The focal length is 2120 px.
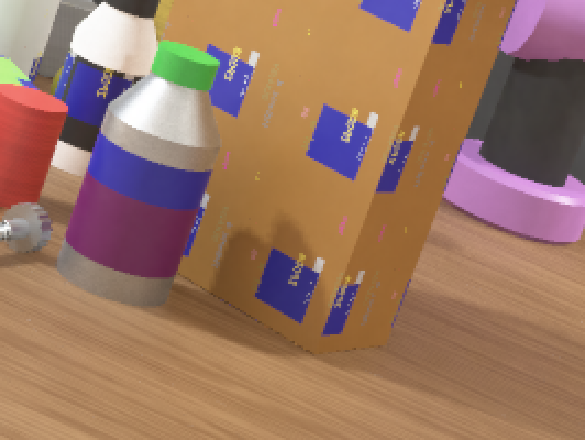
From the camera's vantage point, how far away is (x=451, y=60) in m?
1.015

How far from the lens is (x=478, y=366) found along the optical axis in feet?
3.644

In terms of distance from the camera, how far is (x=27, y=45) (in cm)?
130.5

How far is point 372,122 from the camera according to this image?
101.2 centimetres

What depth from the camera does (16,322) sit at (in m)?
0.940

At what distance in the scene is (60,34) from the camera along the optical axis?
4.492ft

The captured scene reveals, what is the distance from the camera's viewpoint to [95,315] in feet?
3.225

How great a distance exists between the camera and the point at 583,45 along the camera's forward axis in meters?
1.388

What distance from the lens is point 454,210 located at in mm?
1421
